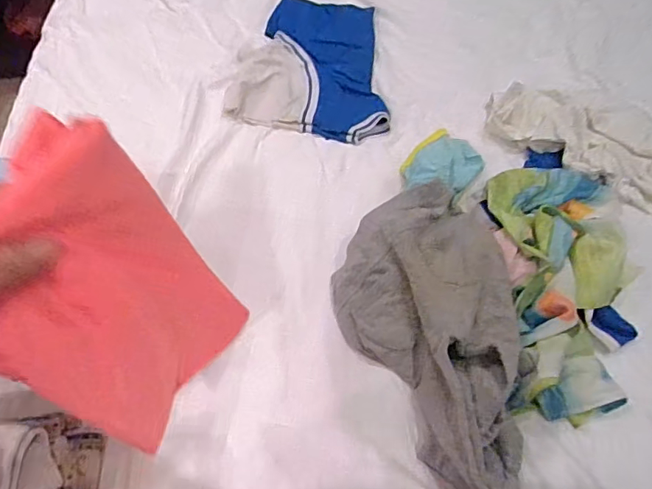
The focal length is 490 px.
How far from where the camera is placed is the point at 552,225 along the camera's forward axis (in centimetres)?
64.5

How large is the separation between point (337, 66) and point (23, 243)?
2.438 ft

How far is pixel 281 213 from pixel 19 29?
1477 millimetres

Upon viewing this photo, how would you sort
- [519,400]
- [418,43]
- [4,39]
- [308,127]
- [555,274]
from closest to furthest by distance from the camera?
[519,400] → [555,274] → [308,127] → [418,43] → [4,39]

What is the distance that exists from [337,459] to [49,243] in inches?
15.72

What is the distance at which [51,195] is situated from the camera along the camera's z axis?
286 millimetres

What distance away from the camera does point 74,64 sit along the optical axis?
0.985m

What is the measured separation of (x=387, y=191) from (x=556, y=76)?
39.4 centimetres

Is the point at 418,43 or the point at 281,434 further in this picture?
the point at 418,43

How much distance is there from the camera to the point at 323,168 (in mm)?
806

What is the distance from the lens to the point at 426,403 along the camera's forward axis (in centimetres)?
55.8

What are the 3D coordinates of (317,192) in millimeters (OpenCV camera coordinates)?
(-12, -81, 782)

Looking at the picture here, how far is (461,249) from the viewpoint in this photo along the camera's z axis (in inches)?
24.69

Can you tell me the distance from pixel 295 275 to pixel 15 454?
1.225 ft

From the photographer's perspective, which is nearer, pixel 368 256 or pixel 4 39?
pixel 368 256

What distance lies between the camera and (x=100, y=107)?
908mm

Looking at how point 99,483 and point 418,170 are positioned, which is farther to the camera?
point 418,170

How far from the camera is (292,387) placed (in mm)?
600

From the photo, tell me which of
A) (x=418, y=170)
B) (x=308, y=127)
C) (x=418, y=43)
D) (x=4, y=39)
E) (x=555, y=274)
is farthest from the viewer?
(x=4, y=39)

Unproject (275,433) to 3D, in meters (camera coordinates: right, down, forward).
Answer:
(-0.058, 0.221, 0.570)

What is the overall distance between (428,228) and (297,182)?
24.6 cm

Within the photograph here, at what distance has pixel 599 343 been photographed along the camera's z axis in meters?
0.612

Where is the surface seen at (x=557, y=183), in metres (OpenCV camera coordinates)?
(0.332, -0.088, 0.702)
